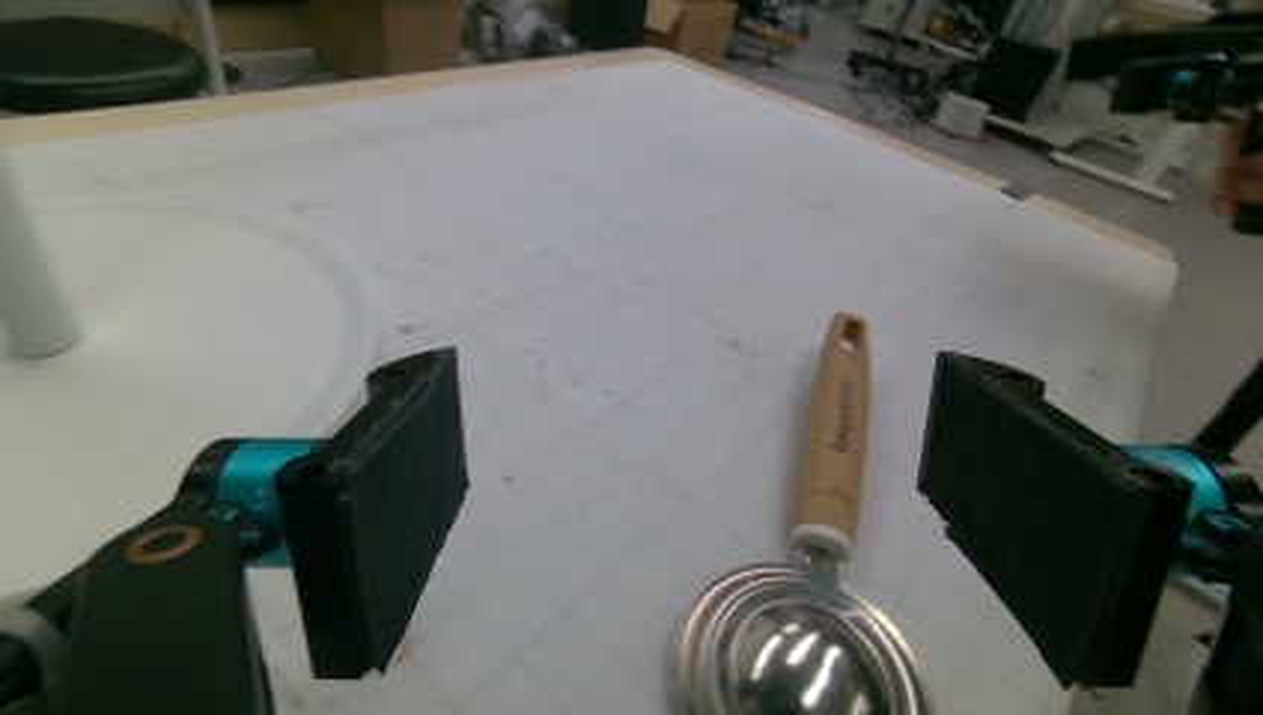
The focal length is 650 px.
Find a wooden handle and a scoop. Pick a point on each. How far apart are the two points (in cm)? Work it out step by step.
Wooden handle: at (835, 442), depth ≈ 23.0 cm
Scoop: at (787, 647), depth ≈ 18.9 cm
Gap in the image plane ≈ 6.1 cm
Depth gap = 23.0 - 18.9 = 4.1 cm
Total distance = sqrt(gap in the image plane^2 + depth gap^2) = sqrt(6.1^2 + 4.1^2) = 7.3 cm
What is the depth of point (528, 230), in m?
0.35
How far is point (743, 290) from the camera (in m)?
0.34
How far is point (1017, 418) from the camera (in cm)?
8.0
